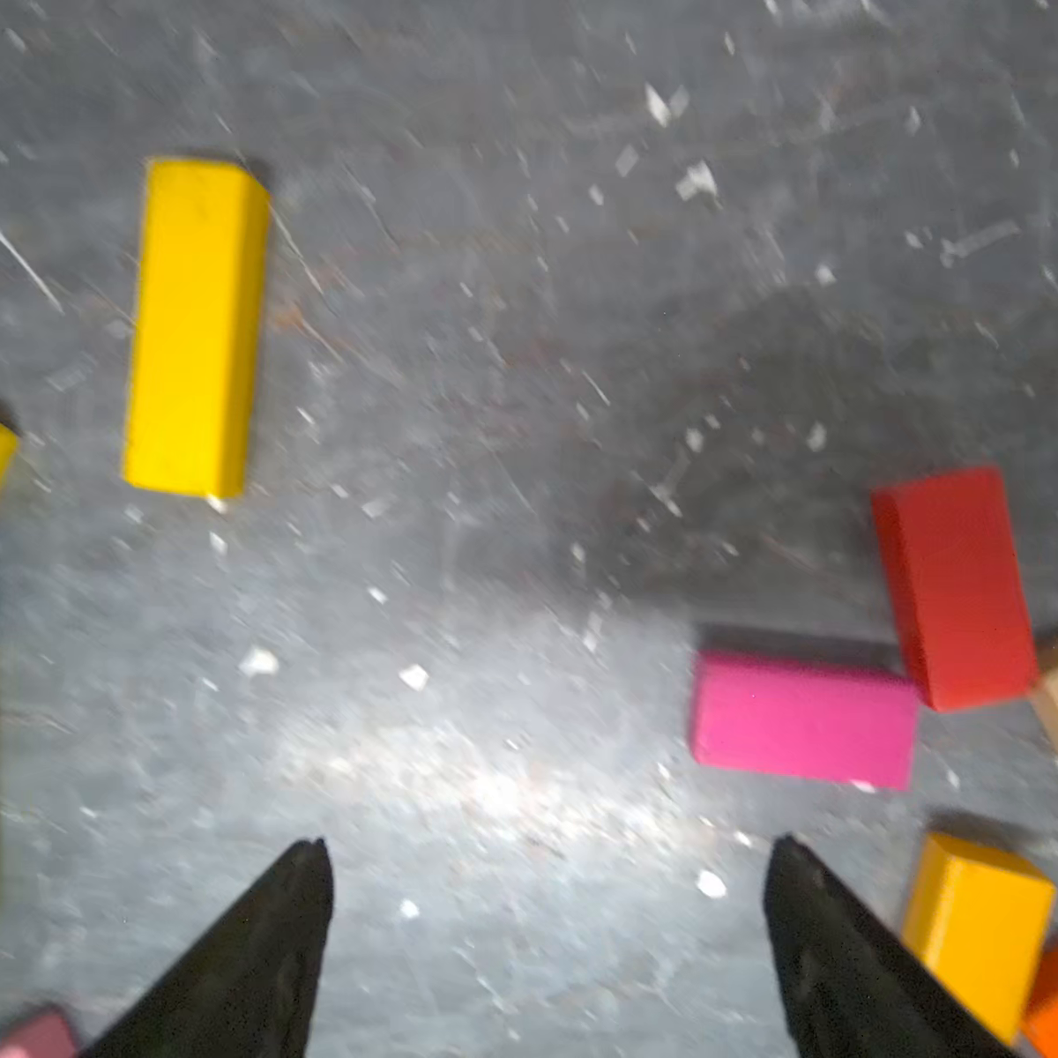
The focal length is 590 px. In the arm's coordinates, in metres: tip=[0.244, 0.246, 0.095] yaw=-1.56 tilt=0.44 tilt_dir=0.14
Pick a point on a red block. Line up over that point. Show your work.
Red block: pixel (942, 519)
Spot straight below the gripper: (586, 693)
Gap right in the picture: about 0.100 m
Gap up in the picture: about 0.052 m
Picture right, in the arm's axes = (cos(yaw), sin(yaw)) = (cos(-1.56), sin(-1.56)) = (0.011, -1.000)
Picture up, in the arm's axes = (-sin(yaw), cos(yaw)) = (1.000, 0.011)
Move = gap right * picture right + gap up * picture up = 0.100 * (0.011, -1.000) + 0.052 * (1.000, 0.011) = (0.053, -0.099) m
Goal = tip + move = (0.244, 0.246) + (0.053, -0.099) = (0.297, 0.147) m
Distance to move = sqrt(0.053^2 + (-0.099)^2) = 0.112 m
Lined up to begin with (within 0.02 m)? 0.112 >= 0.02, so no
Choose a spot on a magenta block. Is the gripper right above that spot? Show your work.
Magenta block: pixel (784, 718)
Spot straight below the gripper: (586, 693)
Gap right in the picture: about 0.057 m
Gap up in the picture: about -0.002 m
Picture right, in the arm's axes = (cos(yaw), sin(yaw)) = (cos(-1.56), sin(-1.56)) = (0.011, -1.000)
Picture up, in the arm's axes = (-sin(yaw), cos(yaw)) = (1.000, 0.011)
Move = gap right * picture right + gap up * picture up = 0.057 * (0.011, -1.000) + (-0.002) * (1.000, 0.011) = (-0.001, -0.057) m
Goal = tip + move = (0.244, 0.246) + (-0.001, -0.057) = (0.243, 0.189) m
Distance to move = sqrt((-0.001)^2 + (-0.057)^2) = 0.057 m
Lined up (within 0.02 m)? 0.057 >= 0.02, so no
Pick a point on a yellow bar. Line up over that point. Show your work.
Yellow bar: pixel (208, 204)
Spot straight below the gripper: (586, 693)
Gap right in the picture: about -0.112 m
Gap up in the picture: about 0.135 m
Picture right, in the arm's axes = (cos(yaw), sin(yaw)) = (cos(-1.56), sin(-1.56)) = (0.011, -1.000)
Picture up, in the arm's axes = (-sin(yaw), cos(yaw)) = (1.000, 0.011)
Move = gap right * picture right + gap up * picture up = -0.112 * (0.011, -1.000) + 0.135 * (1.000, 0.011) = (0.134, 0.113) m
Goal = tip + move = (0.244, 0.246) + (0.134, 0.113) = (0.378, 0.359) m
Distance to move = sqrt(0.134^2 + 0.113^2) = 0.175 m
Lined up to begin with (within 0.02 m)? 0.175 >= 0.02, so no
